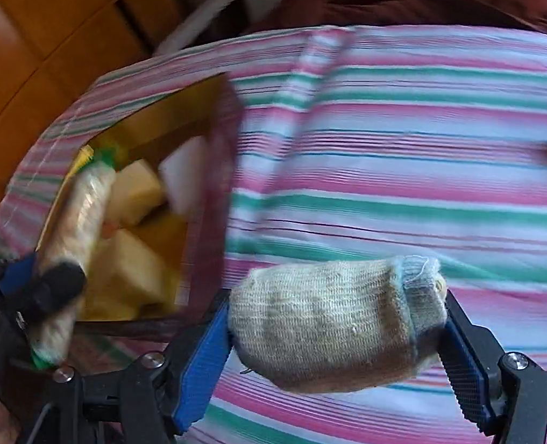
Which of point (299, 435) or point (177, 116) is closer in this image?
point (299, 435)

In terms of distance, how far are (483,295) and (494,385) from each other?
0.478 feet

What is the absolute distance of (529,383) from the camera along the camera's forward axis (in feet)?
0.174

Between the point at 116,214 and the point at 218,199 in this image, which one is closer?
the point at 218,199

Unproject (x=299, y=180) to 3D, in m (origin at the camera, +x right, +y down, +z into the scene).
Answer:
(0.023, -0.036, 0.286)

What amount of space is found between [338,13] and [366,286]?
54.6 centimetres

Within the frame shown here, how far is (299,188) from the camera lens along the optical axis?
0.925 ft

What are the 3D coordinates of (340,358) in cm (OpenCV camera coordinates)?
(1.9, 4.1, 9.2)

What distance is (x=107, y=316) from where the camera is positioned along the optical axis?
0.824 feet

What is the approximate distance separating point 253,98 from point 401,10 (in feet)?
0.933

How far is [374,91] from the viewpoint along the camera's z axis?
1.026ft

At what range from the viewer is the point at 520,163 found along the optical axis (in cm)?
21.1

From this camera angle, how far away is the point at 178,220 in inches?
12.78

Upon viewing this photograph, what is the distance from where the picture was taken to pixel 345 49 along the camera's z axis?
376mm

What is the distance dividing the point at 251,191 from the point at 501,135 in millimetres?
234

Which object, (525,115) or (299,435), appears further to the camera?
(525,115)

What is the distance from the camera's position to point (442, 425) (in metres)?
0.149

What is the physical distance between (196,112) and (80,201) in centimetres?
29.3

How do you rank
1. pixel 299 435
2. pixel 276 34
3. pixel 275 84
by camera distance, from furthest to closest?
pixel 276 34 > pixel 275 84 > pixel 299 435

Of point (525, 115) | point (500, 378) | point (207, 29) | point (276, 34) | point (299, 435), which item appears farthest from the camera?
point (207, 29)

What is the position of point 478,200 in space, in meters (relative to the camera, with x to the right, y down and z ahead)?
(0.152, -0.015, 0.212)

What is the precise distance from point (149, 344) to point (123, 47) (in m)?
1.237

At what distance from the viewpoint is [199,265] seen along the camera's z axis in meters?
0.233
